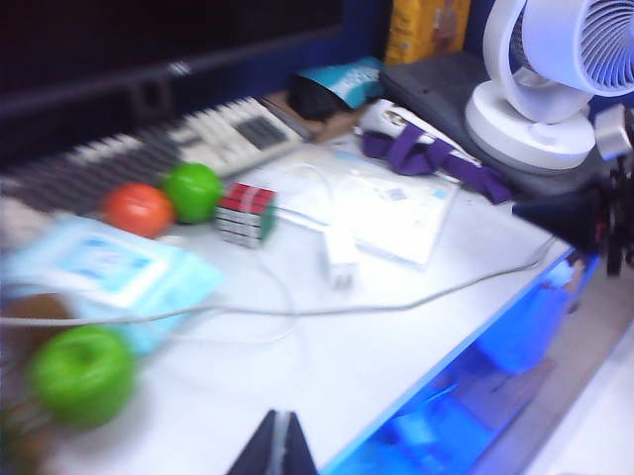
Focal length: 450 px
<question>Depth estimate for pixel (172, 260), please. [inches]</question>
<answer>~19.9 inches</answer>
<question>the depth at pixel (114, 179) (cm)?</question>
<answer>~61.9 centimeters</answer>
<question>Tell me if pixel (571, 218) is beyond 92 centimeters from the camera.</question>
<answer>no</answer>
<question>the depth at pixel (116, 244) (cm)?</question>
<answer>~51.8 centimeters</answer>
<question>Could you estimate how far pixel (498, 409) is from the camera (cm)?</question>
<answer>~90.4 centimeters</answer>
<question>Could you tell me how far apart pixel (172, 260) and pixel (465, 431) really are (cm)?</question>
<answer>~70.0 centimeters</answer>
